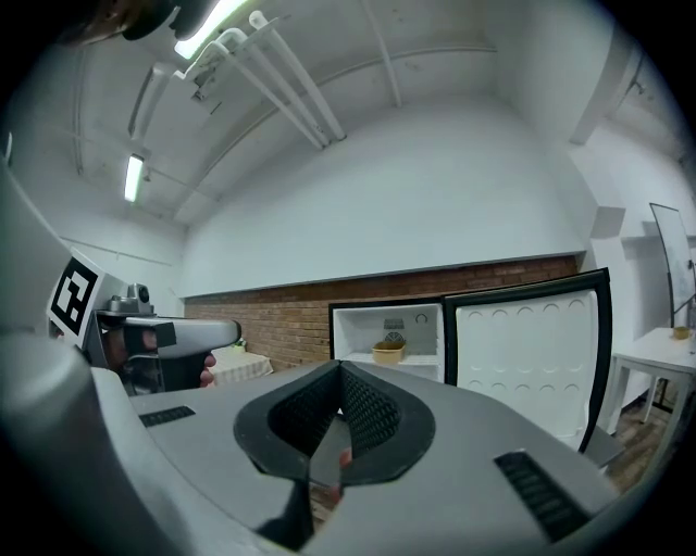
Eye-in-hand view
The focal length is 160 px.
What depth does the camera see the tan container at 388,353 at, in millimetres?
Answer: 548
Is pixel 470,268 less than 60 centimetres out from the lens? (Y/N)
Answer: N
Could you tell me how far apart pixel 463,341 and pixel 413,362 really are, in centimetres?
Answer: 22
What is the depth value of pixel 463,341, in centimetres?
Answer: 36
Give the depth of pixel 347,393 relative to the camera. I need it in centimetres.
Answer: 9
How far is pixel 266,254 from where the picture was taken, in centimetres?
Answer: 146
